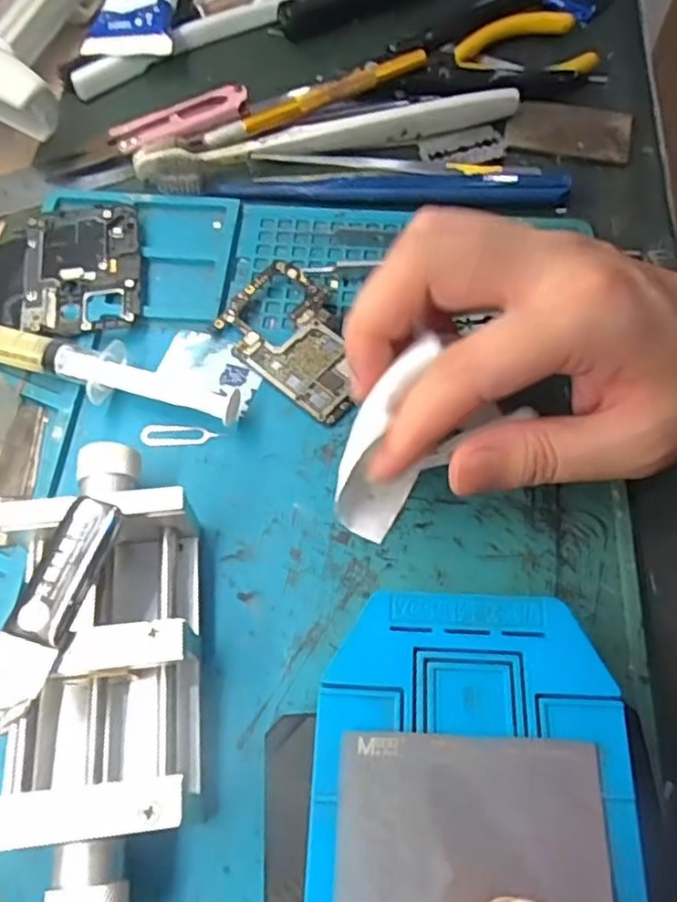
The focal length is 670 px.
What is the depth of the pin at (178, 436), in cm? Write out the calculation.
Edges: (139, 436), (217, 436)
True size: about 2.9 cm
Size in pixels = 217 - 139 = 78 px
Depth = focal length * true size / size in pixels = 670 * 2.9 / 78 = 24.9 cm
